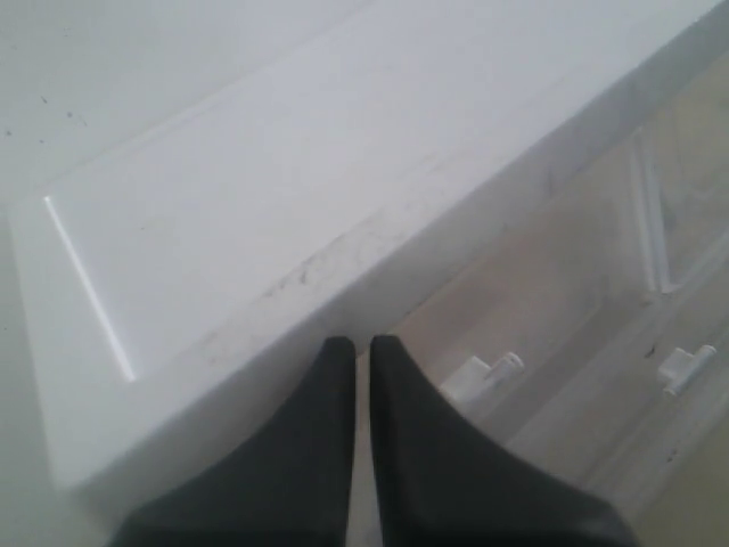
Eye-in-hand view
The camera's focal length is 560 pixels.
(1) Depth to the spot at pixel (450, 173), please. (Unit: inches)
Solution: 5.6 inches, roughly.
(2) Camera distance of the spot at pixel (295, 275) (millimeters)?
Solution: 129 millimeters.
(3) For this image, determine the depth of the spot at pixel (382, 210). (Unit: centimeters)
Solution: 14.0 centimeters.
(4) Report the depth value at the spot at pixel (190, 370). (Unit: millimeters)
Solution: Roughly 115 millimeters from the viewpoint.
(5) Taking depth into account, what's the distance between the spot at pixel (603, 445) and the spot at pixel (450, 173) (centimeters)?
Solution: Straight line: 13.8 centimeters.
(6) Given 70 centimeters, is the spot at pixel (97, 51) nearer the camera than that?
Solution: yep
